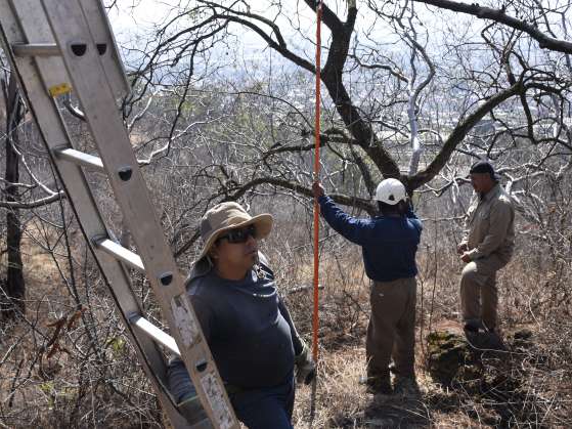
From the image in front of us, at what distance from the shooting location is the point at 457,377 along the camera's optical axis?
206 inches

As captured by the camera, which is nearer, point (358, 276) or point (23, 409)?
point (23, 409)

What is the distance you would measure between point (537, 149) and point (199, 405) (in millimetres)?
10366

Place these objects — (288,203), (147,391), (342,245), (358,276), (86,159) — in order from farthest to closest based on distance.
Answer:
(288,203) > (342,245) > (358,276) > (147,391) > (86,159)

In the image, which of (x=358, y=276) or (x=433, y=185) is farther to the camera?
(x=433, y=185)

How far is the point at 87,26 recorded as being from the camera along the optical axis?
1.51 m

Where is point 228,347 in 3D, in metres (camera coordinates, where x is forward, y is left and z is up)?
(3.02, 0.28, -0.65)

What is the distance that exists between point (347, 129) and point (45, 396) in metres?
3.75

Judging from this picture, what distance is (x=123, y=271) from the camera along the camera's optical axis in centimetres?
216

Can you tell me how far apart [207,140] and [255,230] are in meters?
6.28

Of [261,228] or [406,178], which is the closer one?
[261,228]

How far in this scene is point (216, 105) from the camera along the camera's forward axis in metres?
11.3

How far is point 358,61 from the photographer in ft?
23.1

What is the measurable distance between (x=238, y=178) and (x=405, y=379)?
4670mm

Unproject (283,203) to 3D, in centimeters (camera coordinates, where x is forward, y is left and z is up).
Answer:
(2054, 6, 37)

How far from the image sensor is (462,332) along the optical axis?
6.00 m

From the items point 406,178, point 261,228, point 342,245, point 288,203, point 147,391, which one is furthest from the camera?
point 288,203

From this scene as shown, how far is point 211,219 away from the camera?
10.1 ft

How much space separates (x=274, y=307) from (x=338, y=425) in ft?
6.99

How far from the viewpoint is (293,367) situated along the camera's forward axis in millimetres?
3281

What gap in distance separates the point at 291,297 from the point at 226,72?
3.83m

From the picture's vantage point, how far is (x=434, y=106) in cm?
967

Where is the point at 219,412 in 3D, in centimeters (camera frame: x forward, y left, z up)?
(203, 22, -65)
